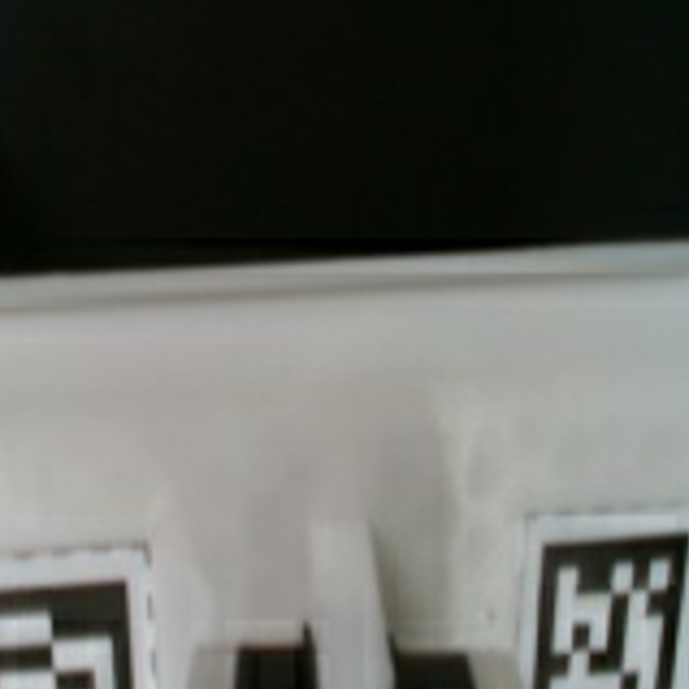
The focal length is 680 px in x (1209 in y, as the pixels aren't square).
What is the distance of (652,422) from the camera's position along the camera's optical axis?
0.11 m

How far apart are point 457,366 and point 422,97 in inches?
1.72

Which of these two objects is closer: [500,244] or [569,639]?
[569,639]

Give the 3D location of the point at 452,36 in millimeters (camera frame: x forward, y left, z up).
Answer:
(135, -21, 34)

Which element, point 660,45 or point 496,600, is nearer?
point 496,600

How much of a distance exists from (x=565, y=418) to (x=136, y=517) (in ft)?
0.22

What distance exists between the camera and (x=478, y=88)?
13.8cm

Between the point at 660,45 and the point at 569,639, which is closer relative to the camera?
the point at 569,639

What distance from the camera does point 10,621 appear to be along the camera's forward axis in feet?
0.34

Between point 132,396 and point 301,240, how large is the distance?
0.161 feet

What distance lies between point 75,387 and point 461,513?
0.06m

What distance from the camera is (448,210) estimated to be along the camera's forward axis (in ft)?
0.47

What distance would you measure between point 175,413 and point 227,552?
0.01m

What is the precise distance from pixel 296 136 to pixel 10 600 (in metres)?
0.07

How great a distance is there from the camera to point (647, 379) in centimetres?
10.9

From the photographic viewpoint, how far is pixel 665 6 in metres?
0.14

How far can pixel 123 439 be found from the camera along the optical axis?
0.325 feet

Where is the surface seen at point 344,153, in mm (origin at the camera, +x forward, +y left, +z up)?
(136, 0, 21)

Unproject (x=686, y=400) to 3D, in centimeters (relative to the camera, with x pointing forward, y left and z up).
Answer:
(11.1, -5.3, -0.5)

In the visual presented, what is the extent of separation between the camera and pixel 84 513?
0.10 meters

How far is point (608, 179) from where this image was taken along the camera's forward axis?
0.15m
